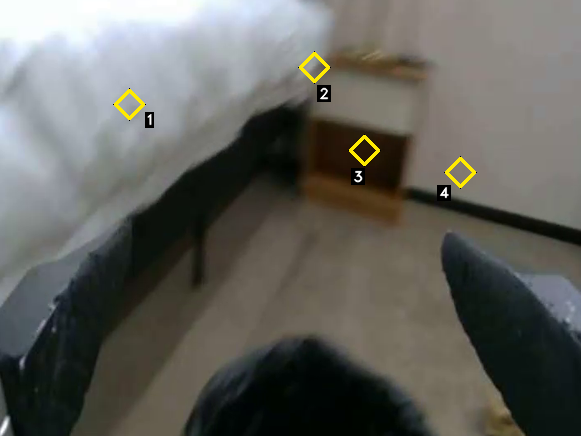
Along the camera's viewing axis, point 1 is 0.55m out.
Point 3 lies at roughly 1.83m from the camera.
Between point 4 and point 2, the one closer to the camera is point 2.
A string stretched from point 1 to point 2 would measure 0.86m.
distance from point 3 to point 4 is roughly 0.43m
